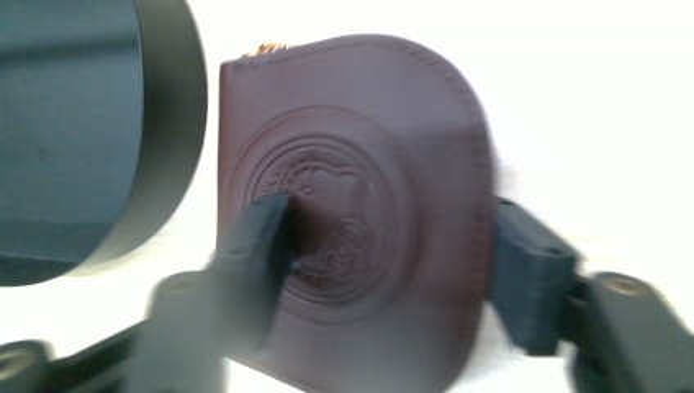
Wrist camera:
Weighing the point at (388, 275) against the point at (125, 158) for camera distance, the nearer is the point at (388, 275).
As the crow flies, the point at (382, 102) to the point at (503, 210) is 4.1 cm.
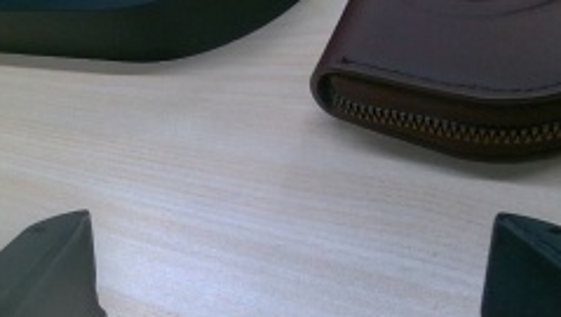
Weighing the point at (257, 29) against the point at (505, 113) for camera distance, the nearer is the point at (505, 113).
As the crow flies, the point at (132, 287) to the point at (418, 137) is 10.1 cm.
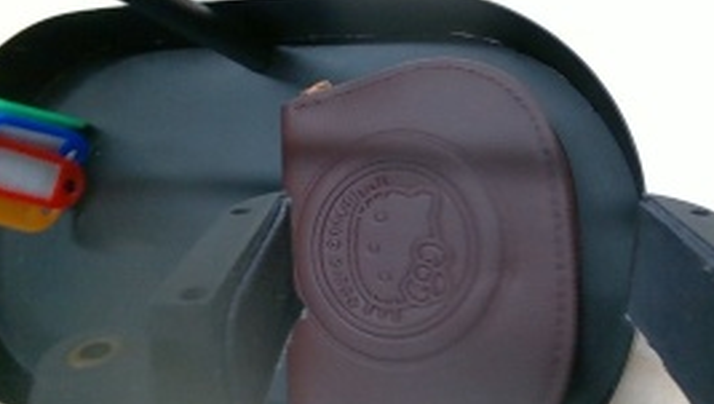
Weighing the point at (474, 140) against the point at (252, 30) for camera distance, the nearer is the point at (474, 140).
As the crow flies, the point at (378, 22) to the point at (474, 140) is 7.1 cm.
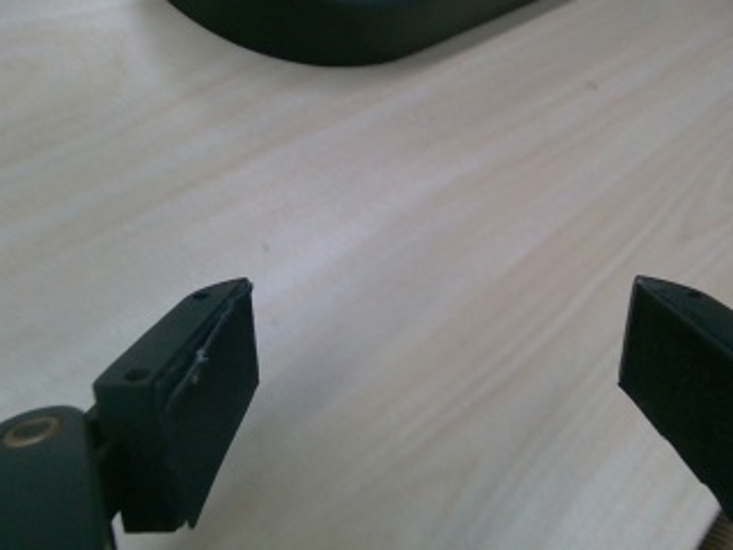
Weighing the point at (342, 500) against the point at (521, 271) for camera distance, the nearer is the point at (342, 500).
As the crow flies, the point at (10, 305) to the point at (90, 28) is 9.8 cm.
